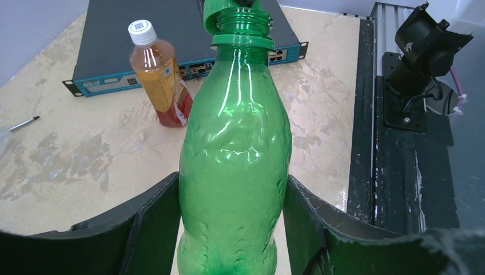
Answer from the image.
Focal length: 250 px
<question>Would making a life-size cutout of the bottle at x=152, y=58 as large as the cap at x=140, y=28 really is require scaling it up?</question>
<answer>No.</answer>
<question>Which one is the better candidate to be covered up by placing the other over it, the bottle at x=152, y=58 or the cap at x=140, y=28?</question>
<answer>The cap.</answer>
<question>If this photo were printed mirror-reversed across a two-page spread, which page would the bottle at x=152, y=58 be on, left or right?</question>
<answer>Right.</answer>
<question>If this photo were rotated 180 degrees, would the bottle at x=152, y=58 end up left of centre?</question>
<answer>No.</answer>
